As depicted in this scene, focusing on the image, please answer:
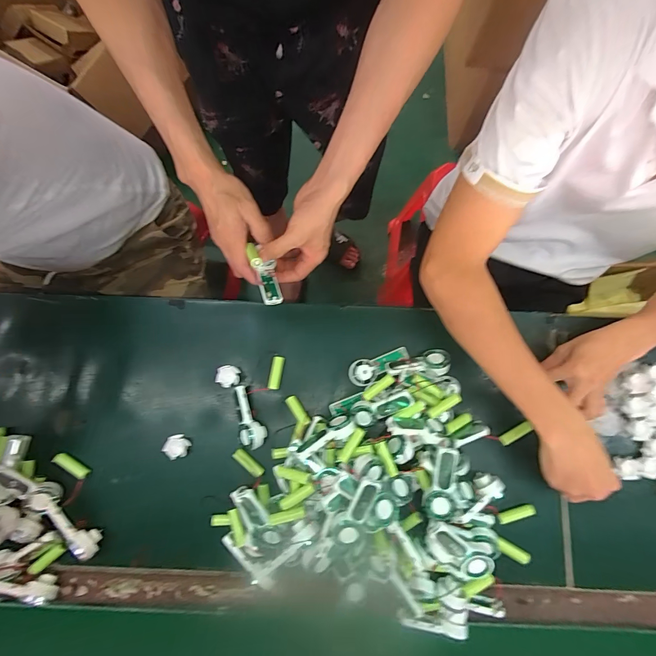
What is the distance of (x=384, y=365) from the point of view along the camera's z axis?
53.6 centimetres

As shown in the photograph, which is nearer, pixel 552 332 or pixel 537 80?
pixel 537 80

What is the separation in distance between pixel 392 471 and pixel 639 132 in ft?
1.552

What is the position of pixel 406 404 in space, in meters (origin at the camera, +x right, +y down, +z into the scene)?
(0.111, 0.107, 0.487)

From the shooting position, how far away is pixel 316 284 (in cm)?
137.7

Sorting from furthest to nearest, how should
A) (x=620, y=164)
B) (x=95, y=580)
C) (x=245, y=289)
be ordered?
(x=245, y=289) → (x=95, y=580) → (x=620, y=164)

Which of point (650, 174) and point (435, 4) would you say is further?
point (650, 174)

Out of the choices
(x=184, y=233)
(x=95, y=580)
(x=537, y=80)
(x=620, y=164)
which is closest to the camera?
(x=537, y=80)

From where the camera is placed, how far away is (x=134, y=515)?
1.694ft

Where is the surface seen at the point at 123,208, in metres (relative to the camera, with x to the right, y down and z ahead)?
(-0.371, -0.216, 0.631)

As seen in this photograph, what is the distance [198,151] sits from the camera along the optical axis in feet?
1.463

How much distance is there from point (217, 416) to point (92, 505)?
8.62 inches

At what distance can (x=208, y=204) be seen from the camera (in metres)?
0.468

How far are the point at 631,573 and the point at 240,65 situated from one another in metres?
0.978

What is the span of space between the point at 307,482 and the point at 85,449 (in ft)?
1.133

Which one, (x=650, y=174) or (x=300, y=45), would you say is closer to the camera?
(x=650, y=174)

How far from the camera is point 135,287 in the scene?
0.705 metres

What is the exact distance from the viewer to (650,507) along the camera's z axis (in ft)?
1.663

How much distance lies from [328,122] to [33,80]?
0.447m

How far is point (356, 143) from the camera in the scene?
42.2cm

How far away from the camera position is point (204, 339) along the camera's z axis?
574 mm

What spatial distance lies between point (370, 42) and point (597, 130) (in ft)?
0.883

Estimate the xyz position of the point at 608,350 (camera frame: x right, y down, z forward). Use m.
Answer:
(0.381, 0.031, 0.473)
